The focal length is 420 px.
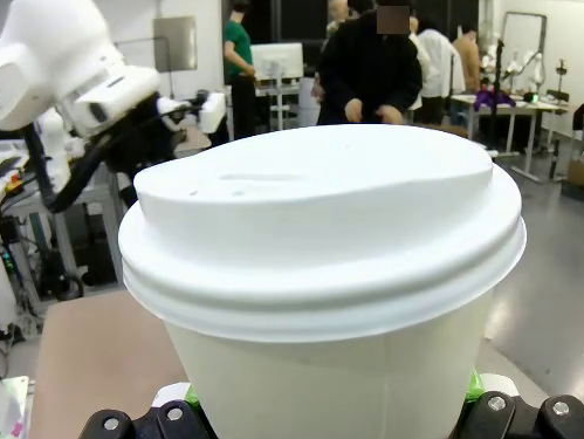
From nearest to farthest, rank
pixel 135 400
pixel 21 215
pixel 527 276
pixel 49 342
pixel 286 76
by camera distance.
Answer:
pixel 135 400, pixel 49 342, pixel 21 215, pixel 527 276, pixel 286 76

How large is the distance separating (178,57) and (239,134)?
234.4 centimetres

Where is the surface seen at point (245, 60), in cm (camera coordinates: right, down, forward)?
(-48.7, -162.6, 414.1)

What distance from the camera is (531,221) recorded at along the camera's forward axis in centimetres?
315.7

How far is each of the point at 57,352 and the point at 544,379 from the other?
195.0cm

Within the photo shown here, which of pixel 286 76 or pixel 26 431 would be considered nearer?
pixel 26 431

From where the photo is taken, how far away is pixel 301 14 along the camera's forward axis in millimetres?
6192

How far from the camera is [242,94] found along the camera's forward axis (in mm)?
4266

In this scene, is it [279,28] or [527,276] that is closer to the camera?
[527,276]

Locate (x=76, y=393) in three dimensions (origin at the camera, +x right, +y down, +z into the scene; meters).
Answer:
(-0.370, 0.292, 0.619)

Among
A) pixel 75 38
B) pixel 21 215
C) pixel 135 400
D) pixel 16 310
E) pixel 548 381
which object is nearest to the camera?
pixel 75 38

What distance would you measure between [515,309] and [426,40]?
301.9 centimetres

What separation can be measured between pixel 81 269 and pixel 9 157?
1017 millimetres

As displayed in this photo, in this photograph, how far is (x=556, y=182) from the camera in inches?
160.34

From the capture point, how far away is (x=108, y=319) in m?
0.813

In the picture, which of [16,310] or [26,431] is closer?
[26,431]

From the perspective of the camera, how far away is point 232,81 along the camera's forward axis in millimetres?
4259

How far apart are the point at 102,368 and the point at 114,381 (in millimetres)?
43

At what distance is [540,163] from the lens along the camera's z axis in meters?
4.658

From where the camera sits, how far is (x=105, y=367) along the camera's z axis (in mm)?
681

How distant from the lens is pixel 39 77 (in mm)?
370

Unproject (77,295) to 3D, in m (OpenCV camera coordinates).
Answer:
(-1.233, 0.426, 2.209)

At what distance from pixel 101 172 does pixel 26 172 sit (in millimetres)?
537
